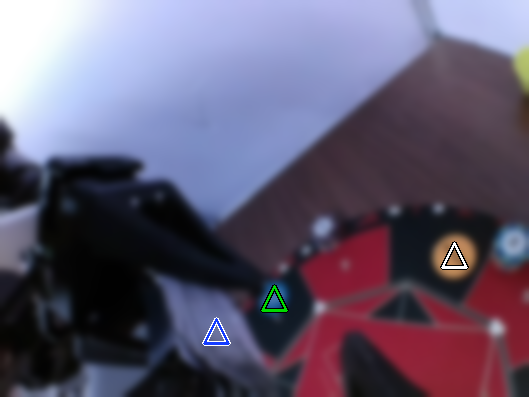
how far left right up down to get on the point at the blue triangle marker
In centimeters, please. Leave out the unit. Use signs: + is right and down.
-1.8, -1.8
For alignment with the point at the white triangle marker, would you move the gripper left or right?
right
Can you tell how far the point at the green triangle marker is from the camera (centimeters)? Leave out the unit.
37.2
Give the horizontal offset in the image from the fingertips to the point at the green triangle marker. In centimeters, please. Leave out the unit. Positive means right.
+0.6
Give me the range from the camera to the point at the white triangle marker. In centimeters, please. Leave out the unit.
25.0
